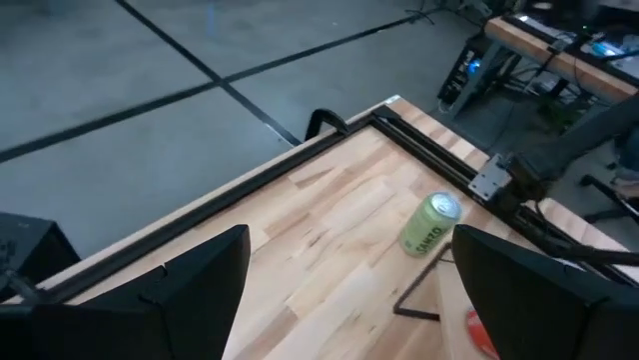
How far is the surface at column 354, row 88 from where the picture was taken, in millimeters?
2605 millimeters

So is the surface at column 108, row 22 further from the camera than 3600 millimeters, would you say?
No

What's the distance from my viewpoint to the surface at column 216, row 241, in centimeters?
9.1 centimeters

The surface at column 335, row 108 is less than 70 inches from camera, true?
No

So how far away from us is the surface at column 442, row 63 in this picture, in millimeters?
3395 millimeters

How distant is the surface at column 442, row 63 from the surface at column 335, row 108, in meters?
1.724 meters

